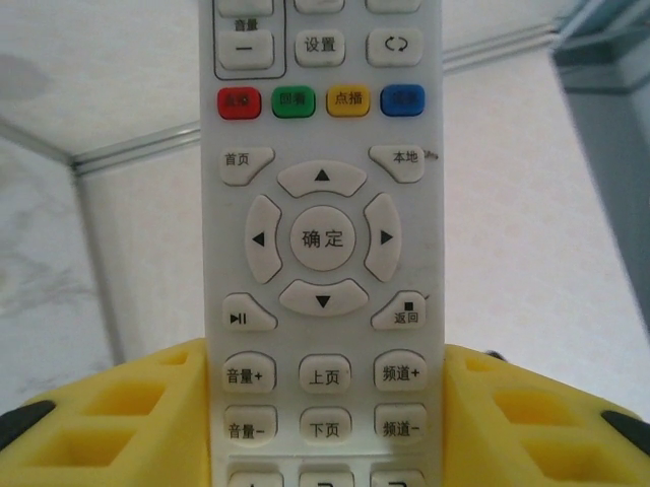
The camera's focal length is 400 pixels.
Input: Please give distance of the remote control at (323, 238) from the spot at (529, 116).
Output: Approximately 80.5 centimeters.
Input: Guess how far the remote control at (323, 238) is from the lens.
Output: Approximately 7.4 centimeters.
Input: Estimate depth: the spot at (137, 276).
Output: Approximately 74.5 centimeters.
Input: Roughly how far is the spot at (93, 256) from the spot at (137, 276) in the actual scene?
Output: Approximately 8.3 centimeters.
Input: How distant is the spot at (378, 90) from the spot at (392, 30)?
Output: Approximately 1.1 centimeters.
Input: Which would the camera see as farther away: the spot at (639, 271) or the spot at (93, 256)?
Output: The spot at (639, 271).
Input: Tell me the distance between the spot at (563, 388) and the spot at (639, 271).
Output: Approximately 303.6 centimeters.
Input: For this photo, is the spot at (529, 116) or the spot at (378, 90) closer to the camera?
Output: The spot at (378, 90).
